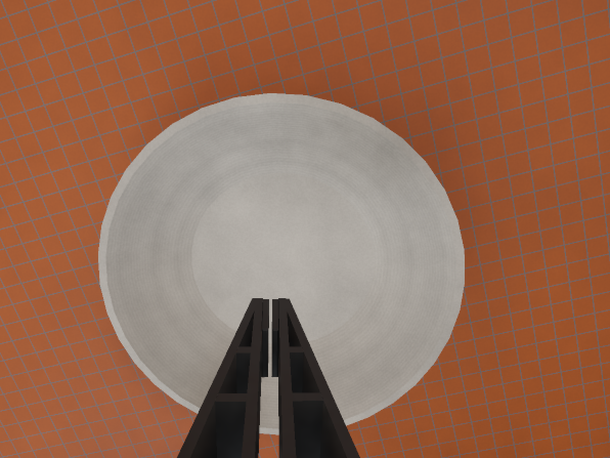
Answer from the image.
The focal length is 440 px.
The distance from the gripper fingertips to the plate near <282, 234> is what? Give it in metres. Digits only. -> 0.05
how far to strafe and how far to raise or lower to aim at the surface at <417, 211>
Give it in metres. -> right by 0.06; up by 0.03
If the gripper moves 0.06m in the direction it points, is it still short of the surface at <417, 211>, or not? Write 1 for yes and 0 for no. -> 0
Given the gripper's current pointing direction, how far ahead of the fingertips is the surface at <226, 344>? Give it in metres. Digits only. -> 0.04
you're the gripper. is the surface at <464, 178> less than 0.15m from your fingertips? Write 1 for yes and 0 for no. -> 1
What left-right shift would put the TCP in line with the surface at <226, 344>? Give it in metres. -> left by 0.02
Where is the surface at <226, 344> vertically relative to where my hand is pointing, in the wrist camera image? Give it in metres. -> down by 0.04
